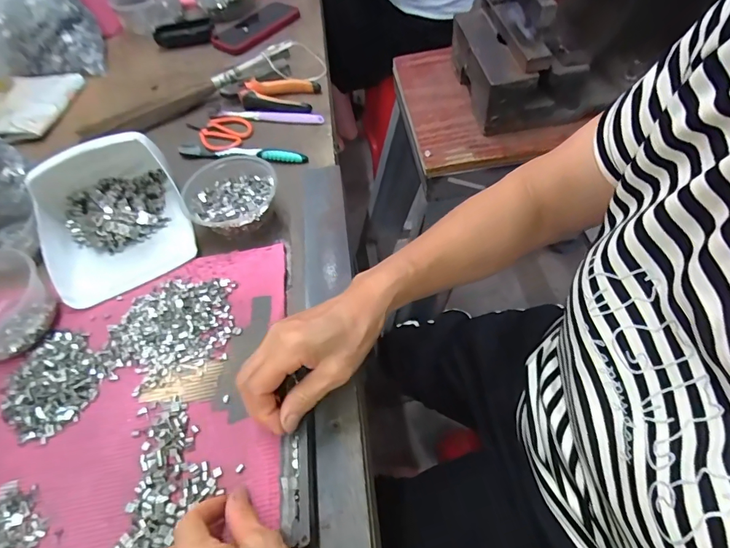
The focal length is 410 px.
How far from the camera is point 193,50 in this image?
2.548 ft

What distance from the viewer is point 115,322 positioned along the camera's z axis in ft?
1.399

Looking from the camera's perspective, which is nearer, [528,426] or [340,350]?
[340,350]

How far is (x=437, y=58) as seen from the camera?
0.720 metres

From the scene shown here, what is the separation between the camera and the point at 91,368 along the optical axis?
1.284ft

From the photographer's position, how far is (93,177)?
50.7 cm

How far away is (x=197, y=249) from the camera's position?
464 mm

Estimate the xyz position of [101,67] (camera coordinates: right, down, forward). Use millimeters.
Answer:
(-476, -374, 750)

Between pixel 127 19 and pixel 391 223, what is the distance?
2.337 feet

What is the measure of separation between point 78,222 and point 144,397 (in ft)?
0.820

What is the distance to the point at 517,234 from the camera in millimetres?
382

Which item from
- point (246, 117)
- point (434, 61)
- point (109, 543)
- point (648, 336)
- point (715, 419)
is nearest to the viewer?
point (715, 419)

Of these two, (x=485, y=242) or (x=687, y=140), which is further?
(x=485, y=242)

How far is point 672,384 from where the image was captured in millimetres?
241

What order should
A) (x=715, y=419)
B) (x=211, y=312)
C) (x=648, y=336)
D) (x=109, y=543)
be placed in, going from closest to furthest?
(x=715, y=419), (x=648, y=336), (x=109, y=543), (x=211, y=312)

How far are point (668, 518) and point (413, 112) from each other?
1.902 feet

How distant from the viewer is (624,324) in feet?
0.893

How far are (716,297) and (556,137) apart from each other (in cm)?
43.0

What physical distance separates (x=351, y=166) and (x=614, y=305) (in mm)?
1476

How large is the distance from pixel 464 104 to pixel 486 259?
35.9 centimetres

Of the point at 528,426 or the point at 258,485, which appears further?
the point at 528,426

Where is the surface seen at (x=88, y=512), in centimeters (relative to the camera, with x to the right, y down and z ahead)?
(-21.8, 18.7, 32.6)

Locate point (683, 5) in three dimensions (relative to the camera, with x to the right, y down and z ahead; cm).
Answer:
(39.6, -33.4, 51.6)
